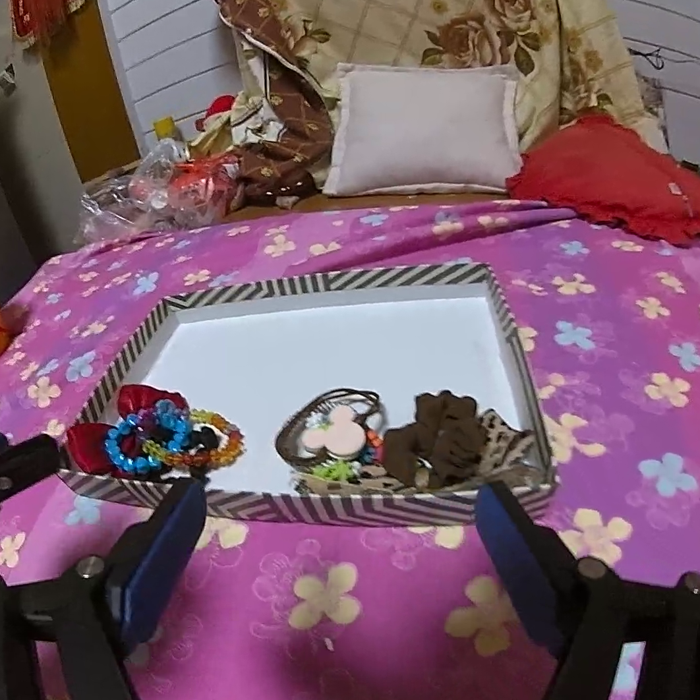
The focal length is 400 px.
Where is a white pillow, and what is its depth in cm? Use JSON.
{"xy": [415, 128], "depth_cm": 70.0}
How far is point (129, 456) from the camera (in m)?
0.247
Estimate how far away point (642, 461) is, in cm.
19.7
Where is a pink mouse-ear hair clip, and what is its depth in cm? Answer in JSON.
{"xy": [331, 426], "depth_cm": 23.3}
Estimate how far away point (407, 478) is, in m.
0.203
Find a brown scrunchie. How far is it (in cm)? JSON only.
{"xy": [448, 437], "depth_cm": 19.7}
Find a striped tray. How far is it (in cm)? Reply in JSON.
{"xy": [375, 509], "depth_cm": 19.2}
